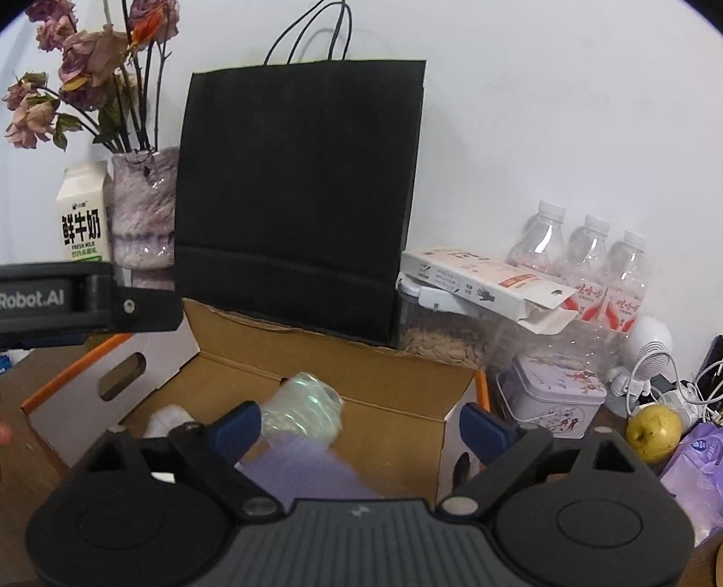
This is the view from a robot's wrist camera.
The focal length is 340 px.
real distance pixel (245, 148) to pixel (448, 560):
34.1 cm
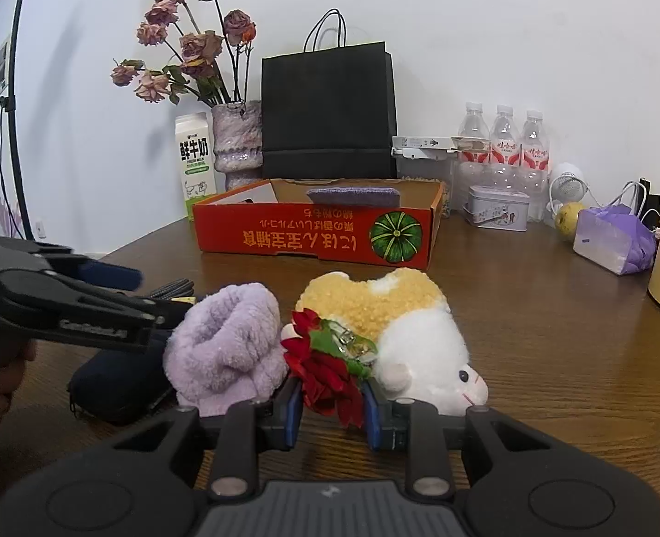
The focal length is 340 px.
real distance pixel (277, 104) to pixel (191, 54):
20.3 cm
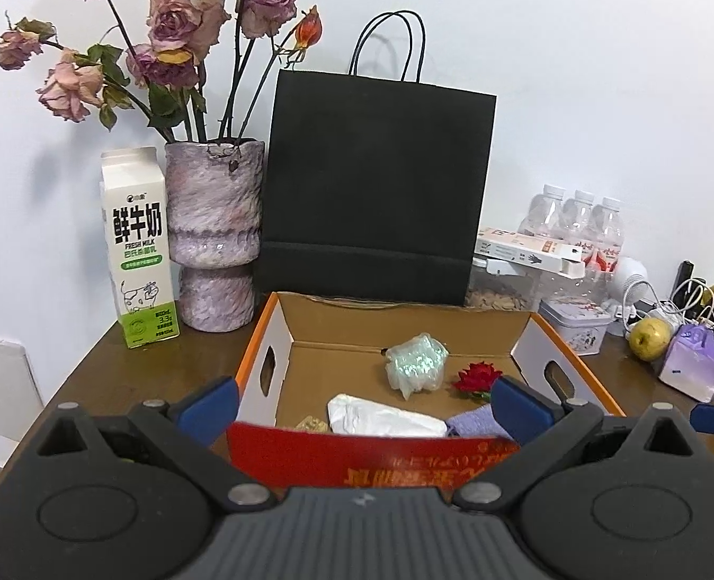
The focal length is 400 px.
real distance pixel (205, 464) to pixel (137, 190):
40.2 cm
